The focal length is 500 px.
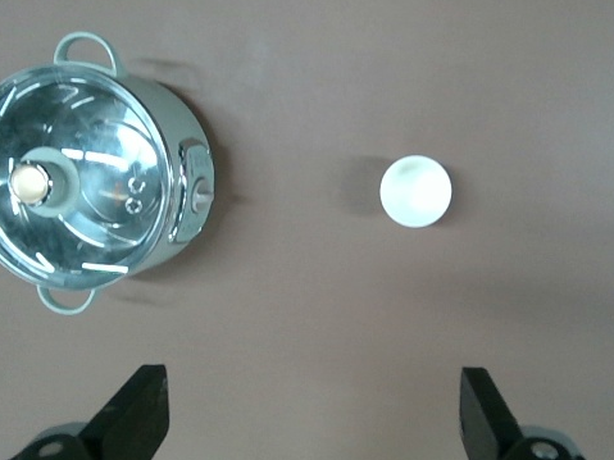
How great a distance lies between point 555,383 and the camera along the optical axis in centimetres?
62.4

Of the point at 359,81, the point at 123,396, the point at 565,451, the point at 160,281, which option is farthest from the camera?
the point at 160,281

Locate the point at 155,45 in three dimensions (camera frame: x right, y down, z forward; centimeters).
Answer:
(-19.4, -23.8, 64.2)

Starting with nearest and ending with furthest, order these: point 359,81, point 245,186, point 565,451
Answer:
point 565,451
point 359,81
point 245,186

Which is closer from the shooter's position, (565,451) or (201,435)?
(565,451)

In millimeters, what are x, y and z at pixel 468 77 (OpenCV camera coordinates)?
(196, -185, 581)

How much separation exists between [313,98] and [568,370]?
477 millimetres

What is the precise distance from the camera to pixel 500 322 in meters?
0.623

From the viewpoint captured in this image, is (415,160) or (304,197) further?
(304,197)

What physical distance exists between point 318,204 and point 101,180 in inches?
10.25

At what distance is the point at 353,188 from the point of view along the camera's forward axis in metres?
0.629

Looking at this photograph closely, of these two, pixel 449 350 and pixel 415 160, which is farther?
pixel 449 350

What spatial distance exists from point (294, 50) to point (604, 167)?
406mm

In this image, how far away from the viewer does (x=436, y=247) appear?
0.622 metres

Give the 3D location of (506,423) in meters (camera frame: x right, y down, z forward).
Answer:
(0.047, 0.046, 0.116)

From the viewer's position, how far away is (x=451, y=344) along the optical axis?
2.097ft

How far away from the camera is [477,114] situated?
58.7 cm

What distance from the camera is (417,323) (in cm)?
64.3

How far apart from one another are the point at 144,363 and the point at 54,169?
330mm

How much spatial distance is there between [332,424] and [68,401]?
0.384m

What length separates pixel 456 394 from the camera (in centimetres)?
64.9

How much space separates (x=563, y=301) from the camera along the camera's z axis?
1.986ft

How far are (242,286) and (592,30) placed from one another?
53.8 cm
